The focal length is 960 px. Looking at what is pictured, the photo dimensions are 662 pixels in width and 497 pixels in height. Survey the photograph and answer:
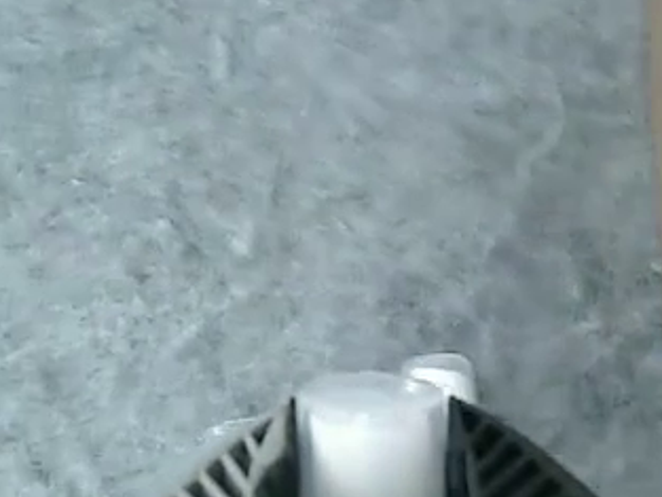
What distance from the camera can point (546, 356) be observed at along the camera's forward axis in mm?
292

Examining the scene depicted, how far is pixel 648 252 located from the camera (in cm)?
30.0

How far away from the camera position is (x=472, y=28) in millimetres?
339

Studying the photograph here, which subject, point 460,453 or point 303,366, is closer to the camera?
point 460,453

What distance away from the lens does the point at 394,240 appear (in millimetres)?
312

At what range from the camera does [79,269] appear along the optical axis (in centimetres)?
31.9

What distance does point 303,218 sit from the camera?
319 mm

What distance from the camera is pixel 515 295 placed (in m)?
0.30

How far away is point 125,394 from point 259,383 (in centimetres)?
4.1

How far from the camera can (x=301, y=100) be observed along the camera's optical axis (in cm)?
33.6

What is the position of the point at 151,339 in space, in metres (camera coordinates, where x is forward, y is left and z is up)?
(0.308, 0.056, -0.029)

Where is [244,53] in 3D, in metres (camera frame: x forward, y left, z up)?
(0.346, 0.030, 0.068)

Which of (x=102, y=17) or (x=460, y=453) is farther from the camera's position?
(x=102, y=17)

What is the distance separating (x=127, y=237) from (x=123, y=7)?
9.0 cm

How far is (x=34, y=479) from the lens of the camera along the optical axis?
0.29m

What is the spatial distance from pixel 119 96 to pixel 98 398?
0.352ft

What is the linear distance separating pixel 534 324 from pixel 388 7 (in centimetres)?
12.7

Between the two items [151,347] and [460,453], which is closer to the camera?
[460,453]

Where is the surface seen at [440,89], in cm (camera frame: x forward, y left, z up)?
(33.1, -3.8, 5.4)

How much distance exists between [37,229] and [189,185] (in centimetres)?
5.1

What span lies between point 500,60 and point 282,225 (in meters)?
0.10
